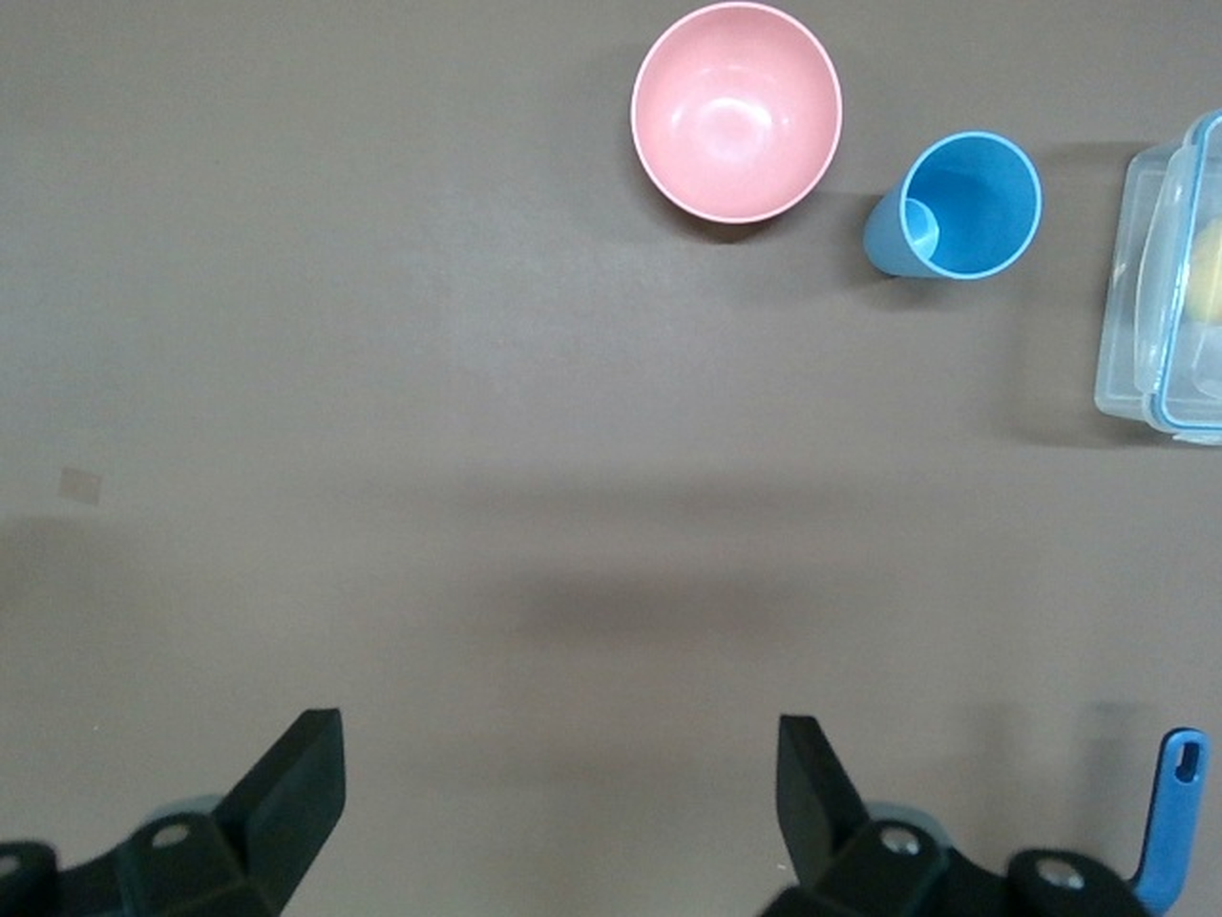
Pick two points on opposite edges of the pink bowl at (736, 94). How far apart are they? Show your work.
True size ≈ 13.3 cm
Edges: (632, 112), (841, 112)
Apparent size = 841 - 632 = 209 px
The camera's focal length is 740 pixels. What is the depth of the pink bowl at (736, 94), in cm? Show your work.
Depth = focal length · true size / apparent size = 740 · 13.3 / 209 = 47.1 cm
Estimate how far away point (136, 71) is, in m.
0.513
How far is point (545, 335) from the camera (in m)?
0.538
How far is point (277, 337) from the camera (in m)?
0.537
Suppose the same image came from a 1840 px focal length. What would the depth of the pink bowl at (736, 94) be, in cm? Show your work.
Depth = focal length · true size / apparent size = 1840 · 13.3 / 209 = 117.1 cm
